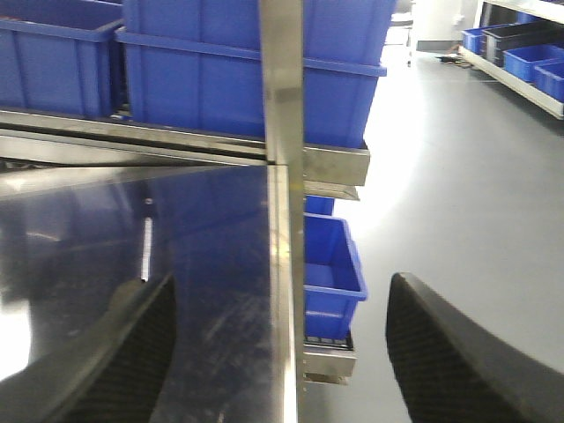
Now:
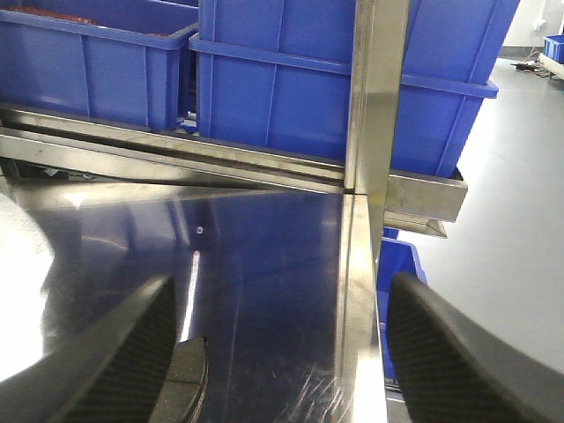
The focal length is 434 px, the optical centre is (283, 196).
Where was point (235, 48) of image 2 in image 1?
[160, 39]
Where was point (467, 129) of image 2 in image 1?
[368, 104]
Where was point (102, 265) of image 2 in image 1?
[46, 234]
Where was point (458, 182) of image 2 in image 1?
[364, 151]
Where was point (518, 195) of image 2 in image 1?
[443, 175]
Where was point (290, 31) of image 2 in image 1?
[208, 22]
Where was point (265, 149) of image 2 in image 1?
[194, 130]
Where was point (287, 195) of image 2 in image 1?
[218, 169]
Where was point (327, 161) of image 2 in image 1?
[251, 139]
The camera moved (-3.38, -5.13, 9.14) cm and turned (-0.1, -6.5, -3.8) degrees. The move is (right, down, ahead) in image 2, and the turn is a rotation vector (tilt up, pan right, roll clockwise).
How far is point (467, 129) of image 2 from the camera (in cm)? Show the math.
In image 1: (368, 104)
Lens distortion: small
Corrected for the turn = (368, 104) rotated by (0.1, 6.5, 3.8) degrees = (427, 108)
Shift in x = 427 - 467 = -40 px
Pixels from centre = 427 - 283 = 144 px
Depth = (focal length * move right - pixels from centre * move ahead) / shift = (434 * (-3.38) - 144 * 9.14) / (-40) = (-1466.92 - 1316.16) / (-40) = -2783.08 / (-40) = 69.6 cm
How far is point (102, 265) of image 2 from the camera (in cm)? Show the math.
In image 1: (46, 234)
Lens distortion: small
Corrected for the turn = (46, 234) rotated by (0.1, 6.5, 3.8) degrees = (105, 218)
Shift in y = 218 - 265 = -47 px
Pixels from centre = 218 - 196 = 22 px
Depth = (focal length * move down - pixels from centre * move ahead) / shift = (434 * (-5.13) - 22 * 9.14) / (-47) = (-2226.42 - 201.08) / (-47) = -2427.5 / (-47) = 51.6 cm
